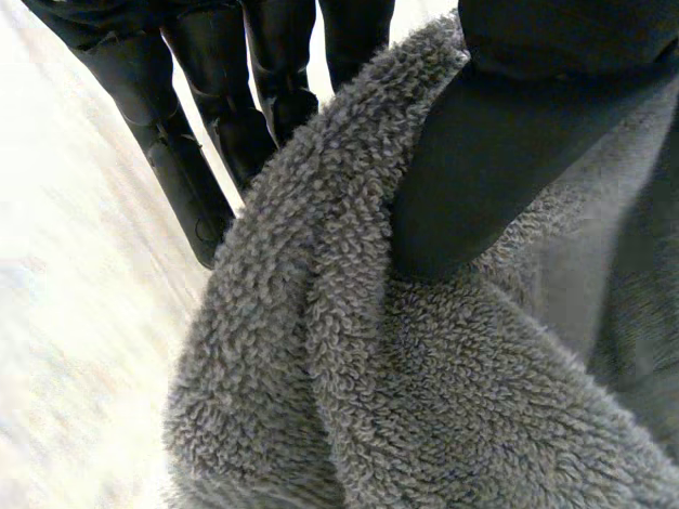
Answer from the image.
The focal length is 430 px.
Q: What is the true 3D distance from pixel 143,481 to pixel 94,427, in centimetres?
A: 9.8
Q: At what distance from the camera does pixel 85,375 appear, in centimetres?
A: 54.9
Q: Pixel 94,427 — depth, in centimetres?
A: 54.7
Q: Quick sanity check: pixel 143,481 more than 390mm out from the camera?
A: yes
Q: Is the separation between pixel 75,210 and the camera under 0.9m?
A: yes
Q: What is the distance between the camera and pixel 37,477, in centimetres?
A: 51.6
